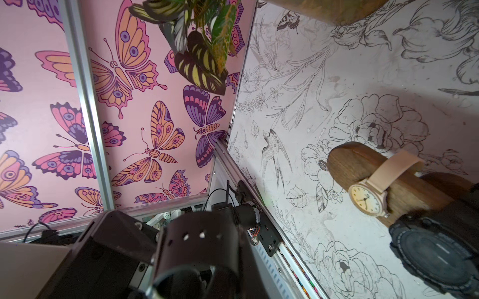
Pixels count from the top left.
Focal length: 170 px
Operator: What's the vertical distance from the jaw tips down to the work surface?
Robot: The tips are 23.3 cm up.
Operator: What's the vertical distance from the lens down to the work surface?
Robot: The camera is at 27.8 cm.
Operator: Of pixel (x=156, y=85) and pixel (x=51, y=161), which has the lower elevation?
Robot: Pixel (x=156, y=85) is lower.
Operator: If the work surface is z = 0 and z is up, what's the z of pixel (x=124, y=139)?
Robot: Its height is 31.6 cm.
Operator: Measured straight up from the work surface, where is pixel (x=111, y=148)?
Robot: It's 35.3 cm up.
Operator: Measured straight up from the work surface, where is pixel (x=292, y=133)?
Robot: Its height is 0.0 cm.
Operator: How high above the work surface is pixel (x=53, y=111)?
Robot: Its height is 45.8 cm.
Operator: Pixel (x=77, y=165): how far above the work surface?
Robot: It's 44.1 cm up.
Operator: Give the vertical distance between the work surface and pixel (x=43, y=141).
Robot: It's 49.4 cm up.
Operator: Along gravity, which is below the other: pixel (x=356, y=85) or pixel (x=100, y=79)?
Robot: Pixel (x=356, y=85) is lower.
